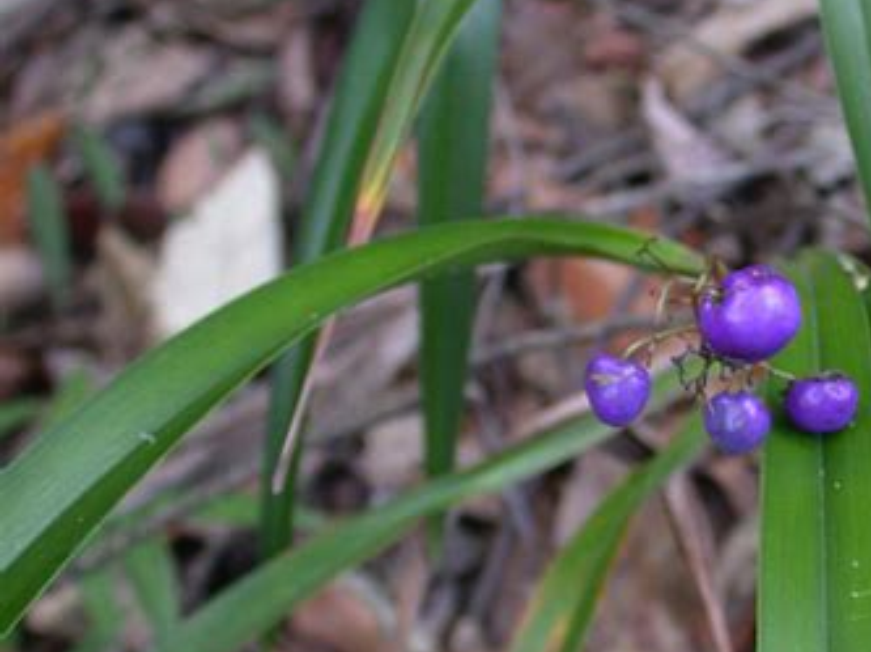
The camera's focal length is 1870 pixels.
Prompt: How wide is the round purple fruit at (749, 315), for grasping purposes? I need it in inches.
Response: 0.5 inches

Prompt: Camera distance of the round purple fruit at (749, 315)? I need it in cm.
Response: 21.8 centimeters

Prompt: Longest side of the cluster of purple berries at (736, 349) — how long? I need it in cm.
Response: 3.1 centimeters

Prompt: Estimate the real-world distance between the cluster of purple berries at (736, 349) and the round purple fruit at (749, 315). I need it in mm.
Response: 5 millimeters

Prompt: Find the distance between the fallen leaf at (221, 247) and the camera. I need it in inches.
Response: 14.3 inches

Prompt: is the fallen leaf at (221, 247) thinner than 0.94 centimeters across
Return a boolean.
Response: false

